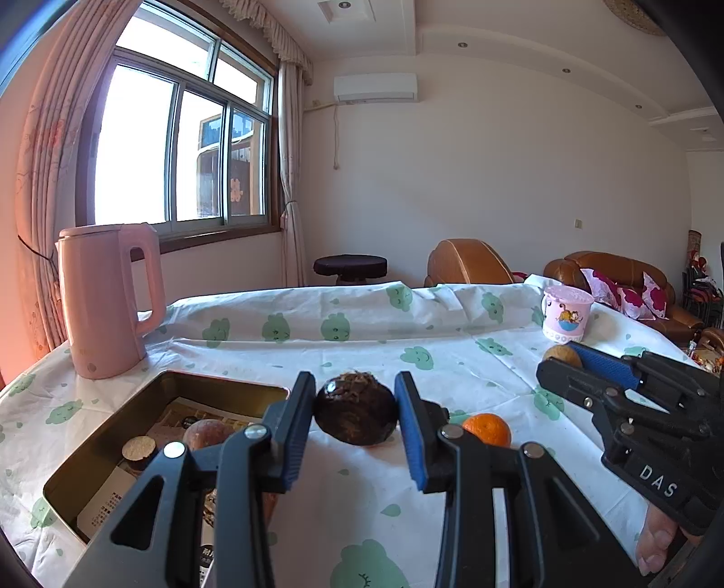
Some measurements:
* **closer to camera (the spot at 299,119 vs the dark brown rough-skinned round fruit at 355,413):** The dark brown rough-skinned round fruit at 355,413.
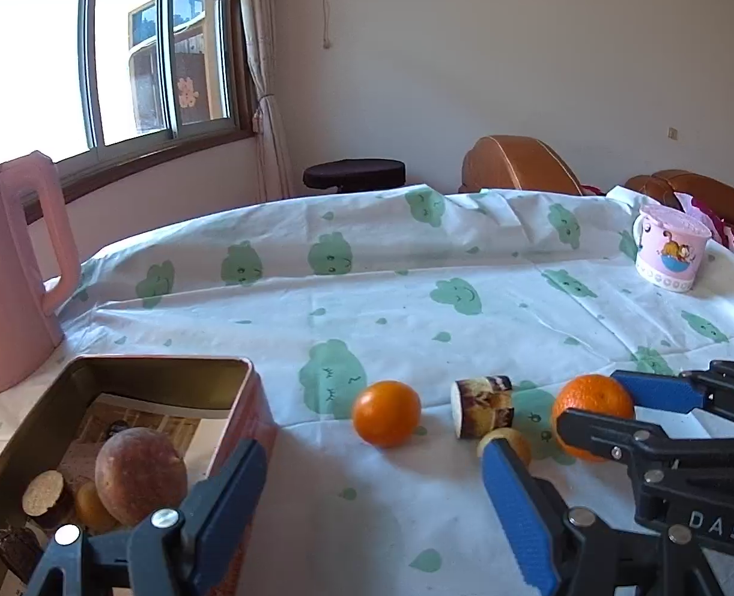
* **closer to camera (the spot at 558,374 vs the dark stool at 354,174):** The spot at 558,374.
